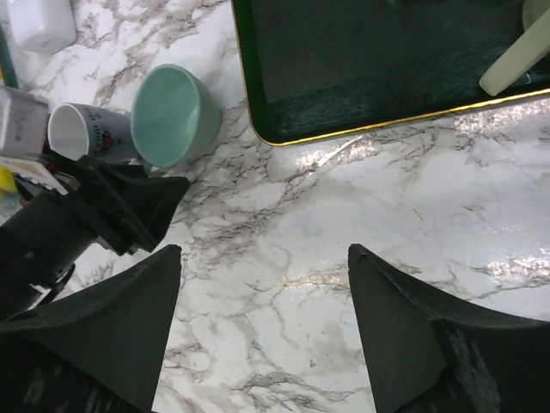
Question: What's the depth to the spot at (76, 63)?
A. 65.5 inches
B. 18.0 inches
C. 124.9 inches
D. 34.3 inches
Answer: B

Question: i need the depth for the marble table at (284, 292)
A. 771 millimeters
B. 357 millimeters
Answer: B

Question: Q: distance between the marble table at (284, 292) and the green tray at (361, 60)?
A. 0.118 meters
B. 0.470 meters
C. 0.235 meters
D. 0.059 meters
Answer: C

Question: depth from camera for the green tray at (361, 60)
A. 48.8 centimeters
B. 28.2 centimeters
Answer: B

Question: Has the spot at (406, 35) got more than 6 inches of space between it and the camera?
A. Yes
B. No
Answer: A

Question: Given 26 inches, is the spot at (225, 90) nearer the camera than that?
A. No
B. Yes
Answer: B

